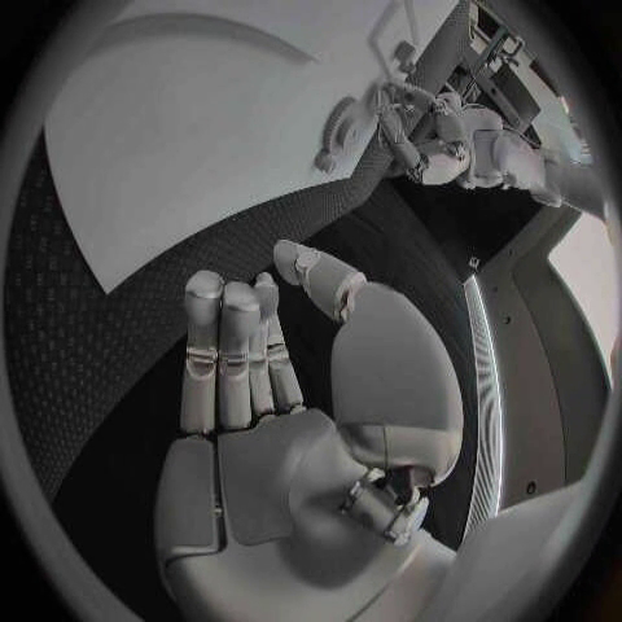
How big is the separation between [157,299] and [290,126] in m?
0.174

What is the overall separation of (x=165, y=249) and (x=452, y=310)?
6.908 feet

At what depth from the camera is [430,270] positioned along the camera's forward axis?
1.577 meters

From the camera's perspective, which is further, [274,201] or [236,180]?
[274,201]

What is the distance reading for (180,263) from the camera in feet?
0.435

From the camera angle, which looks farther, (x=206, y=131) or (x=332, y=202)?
(x=332, y=202)

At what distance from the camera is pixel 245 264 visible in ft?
0.761

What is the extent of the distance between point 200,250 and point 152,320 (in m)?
0.076

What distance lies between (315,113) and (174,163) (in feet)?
0.422

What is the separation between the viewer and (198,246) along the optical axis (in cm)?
14.2

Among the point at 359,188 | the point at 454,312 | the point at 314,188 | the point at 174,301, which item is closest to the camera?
the point at 174,301

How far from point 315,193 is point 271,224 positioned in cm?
9.8

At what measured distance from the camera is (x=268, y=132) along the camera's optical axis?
0.110 meters

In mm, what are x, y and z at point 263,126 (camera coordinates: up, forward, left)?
(109, 101, 33)

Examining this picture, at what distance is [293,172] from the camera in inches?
6.77

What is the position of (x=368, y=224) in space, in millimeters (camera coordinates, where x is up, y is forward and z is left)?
(626, 1507, -565)

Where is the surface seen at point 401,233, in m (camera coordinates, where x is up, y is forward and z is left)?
(0.629, 1.629, -0.979)

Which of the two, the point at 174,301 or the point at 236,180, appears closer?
the point at 236,180

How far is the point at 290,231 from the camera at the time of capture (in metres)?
0.283

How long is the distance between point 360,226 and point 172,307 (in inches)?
61.70

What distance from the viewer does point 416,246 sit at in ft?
5.091

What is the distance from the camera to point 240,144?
9.9 centimetres

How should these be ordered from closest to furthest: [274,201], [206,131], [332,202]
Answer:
[206,131], [274,201], [332,202]
